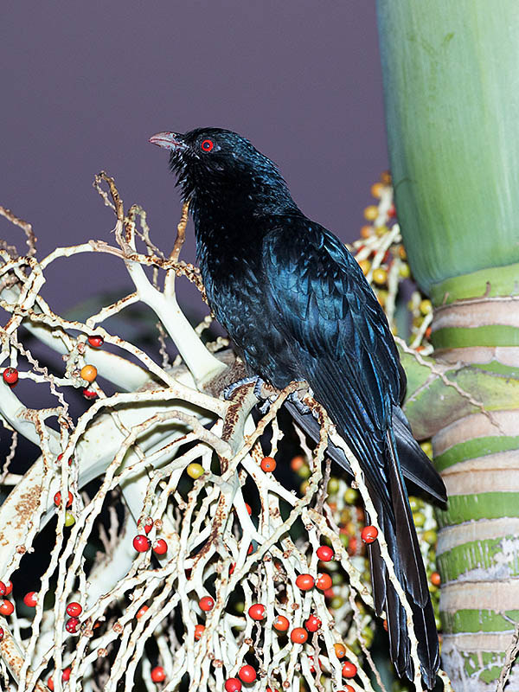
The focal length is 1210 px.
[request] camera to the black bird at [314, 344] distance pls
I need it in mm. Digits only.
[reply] 785
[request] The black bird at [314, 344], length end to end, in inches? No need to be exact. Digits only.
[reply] 15
